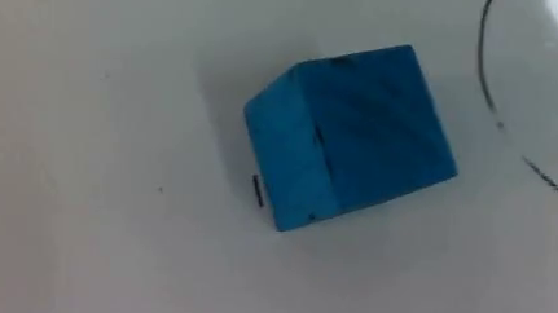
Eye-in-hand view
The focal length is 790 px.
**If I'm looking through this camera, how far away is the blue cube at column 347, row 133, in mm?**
259

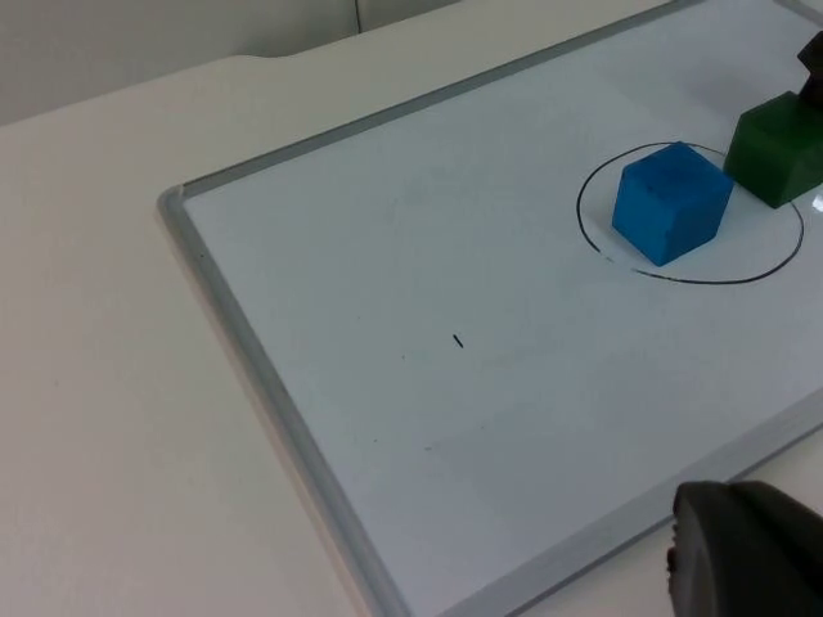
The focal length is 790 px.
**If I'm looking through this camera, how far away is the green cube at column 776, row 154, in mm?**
516

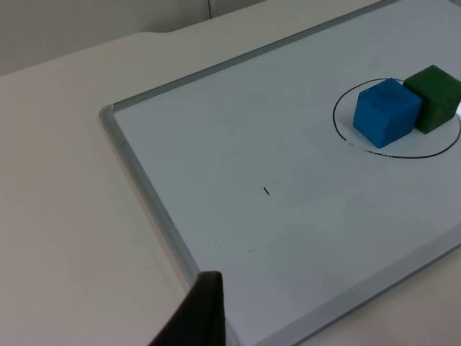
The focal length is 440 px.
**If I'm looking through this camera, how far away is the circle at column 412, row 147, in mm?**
514

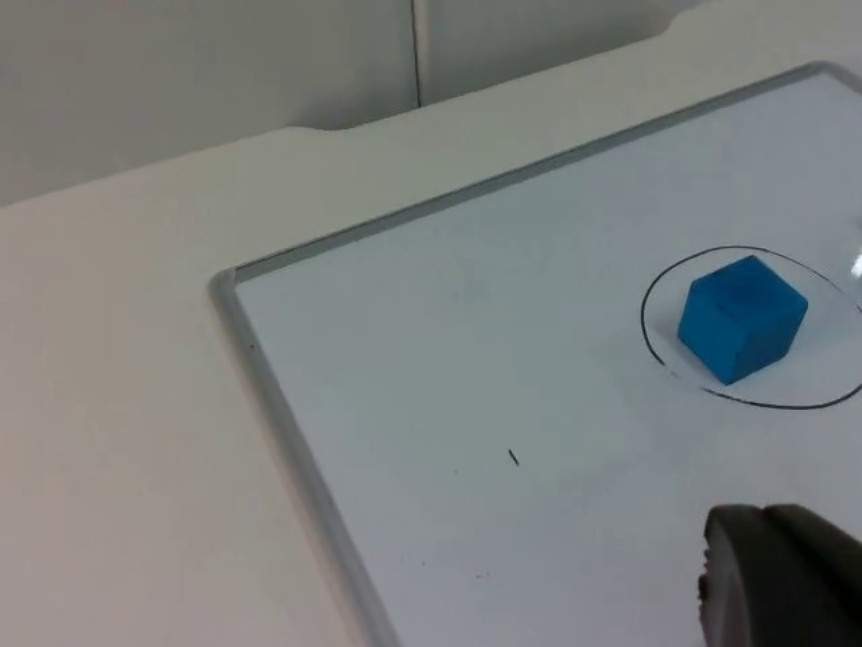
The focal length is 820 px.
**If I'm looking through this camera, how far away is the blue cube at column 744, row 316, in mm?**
486

